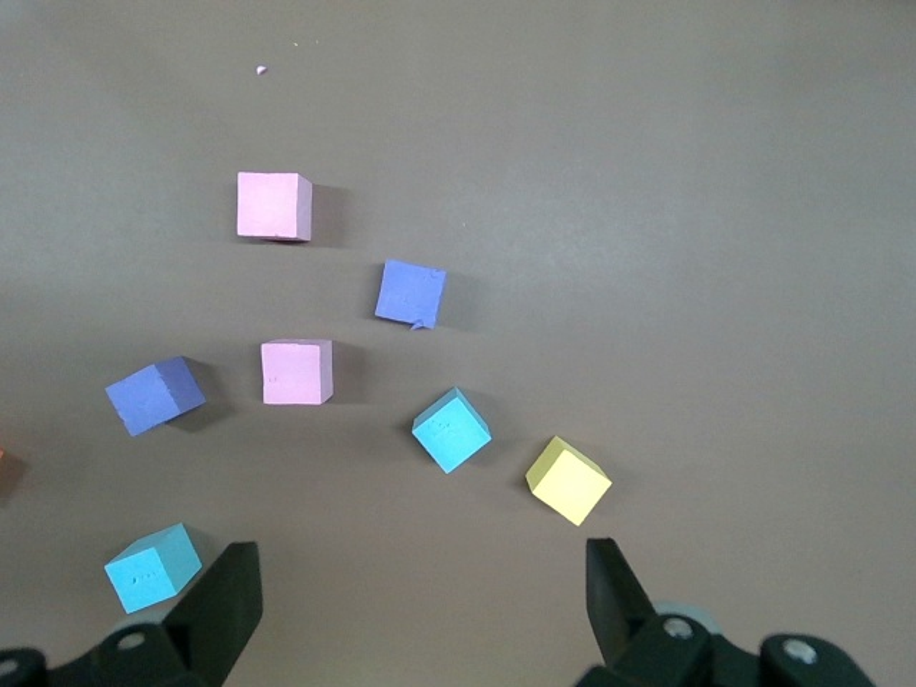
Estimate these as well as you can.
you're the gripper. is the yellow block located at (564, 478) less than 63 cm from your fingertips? yes
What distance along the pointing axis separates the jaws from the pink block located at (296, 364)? About 404 mm along the axis.
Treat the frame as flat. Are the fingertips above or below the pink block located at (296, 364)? In the frame, the fingertips are below the pink block located at (296, 364).
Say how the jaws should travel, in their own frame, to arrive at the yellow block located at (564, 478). Move 122 mm to the right, 127 mm down and 402 mm forward.
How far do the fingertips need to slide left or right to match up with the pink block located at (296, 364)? It comes to 153 mm to the left.
